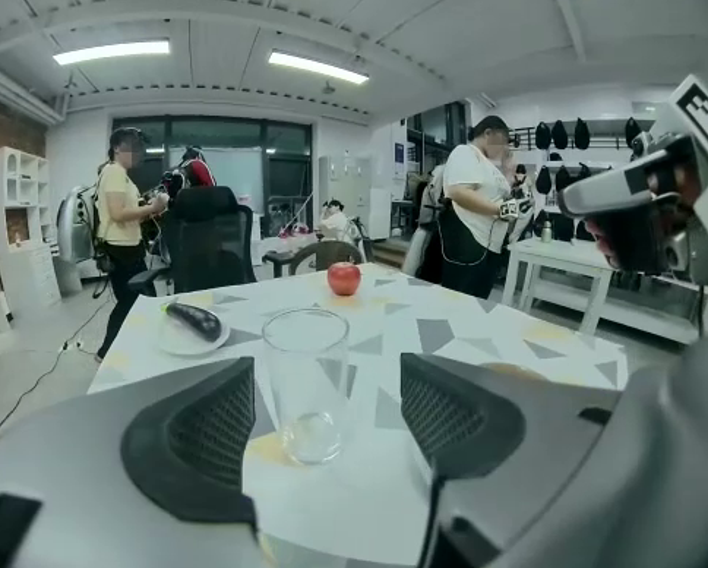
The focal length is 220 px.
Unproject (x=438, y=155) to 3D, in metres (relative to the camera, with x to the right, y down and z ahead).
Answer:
(2.489, -3.576, 5.512)

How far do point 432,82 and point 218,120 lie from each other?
3.509 m

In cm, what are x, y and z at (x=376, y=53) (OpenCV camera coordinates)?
(33.6, -259.9, 172.5)

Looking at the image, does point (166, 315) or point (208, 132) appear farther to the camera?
point (208, 132)

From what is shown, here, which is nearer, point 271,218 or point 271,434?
point 271,434

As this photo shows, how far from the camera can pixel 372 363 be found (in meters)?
0.303

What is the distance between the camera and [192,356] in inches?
10.68

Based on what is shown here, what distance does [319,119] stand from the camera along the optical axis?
3.426 m

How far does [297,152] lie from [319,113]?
87.5cm

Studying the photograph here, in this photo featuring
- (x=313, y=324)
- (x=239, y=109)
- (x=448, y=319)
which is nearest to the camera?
(x=313, y=324)

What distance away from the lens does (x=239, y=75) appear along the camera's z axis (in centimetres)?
201.5

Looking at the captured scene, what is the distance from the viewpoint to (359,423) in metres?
0.213

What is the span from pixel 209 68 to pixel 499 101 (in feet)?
24.439

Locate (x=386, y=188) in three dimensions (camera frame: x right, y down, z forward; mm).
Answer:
(788, -2183, 4755)

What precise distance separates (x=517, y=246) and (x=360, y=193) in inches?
127.44

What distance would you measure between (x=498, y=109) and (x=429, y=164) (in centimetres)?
301.8

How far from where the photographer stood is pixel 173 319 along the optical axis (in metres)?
0.343

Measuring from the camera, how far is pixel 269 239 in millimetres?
3536

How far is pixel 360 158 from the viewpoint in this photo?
3689 mm

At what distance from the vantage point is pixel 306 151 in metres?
3.815

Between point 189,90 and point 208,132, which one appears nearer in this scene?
point 189,90

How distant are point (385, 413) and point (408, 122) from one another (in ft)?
20.853

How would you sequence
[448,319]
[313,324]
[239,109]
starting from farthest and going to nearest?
[239,109]
[448,319]
[313,324]
